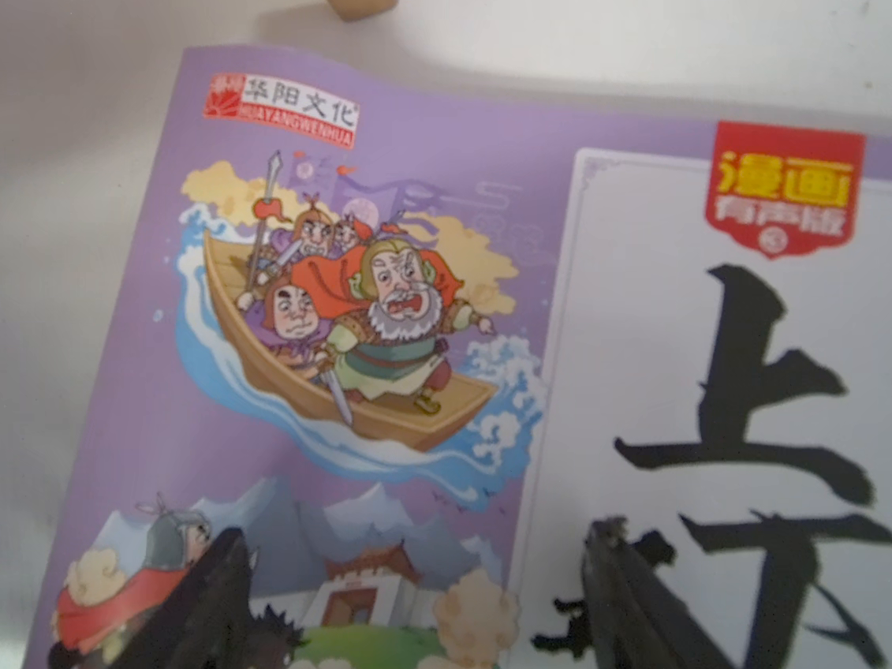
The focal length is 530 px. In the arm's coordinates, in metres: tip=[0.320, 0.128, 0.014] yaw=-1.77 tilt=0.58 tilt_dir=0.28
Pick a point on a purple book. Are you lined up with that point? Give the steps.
Purple book: pixel (370, 137)
Going straight down, the gripper lands at: (419, 547)
Offset right in the picture ≈ -0.013 m
Offset up in the picture ≈ 0.075 m
Picture right, in the arm's axes = (cos(yaw), sin(yaw)) = (cos(-1.77), sin(-1.77)) = (-0.198, -0.980)
Picture up, in the arm's axes = (-sin(yaw), cos(yaw)) = (0.980, -0.198)
Move = offset right × picture right + offset up × picture up = -0.013 × (-0.198, -0.980) + 0.075 × (0.980, -0.198) = (0.076, -0.002) m
Target = tip + move = (0.320, 0.128) + (0.076, -0.002) = (0.396, 0.126) m
Distance to move = √(0.076² + (-0.002)²) = 0.076 m
Lined up (within 0.02 m)? 0.076 ≥ 0.02, so no
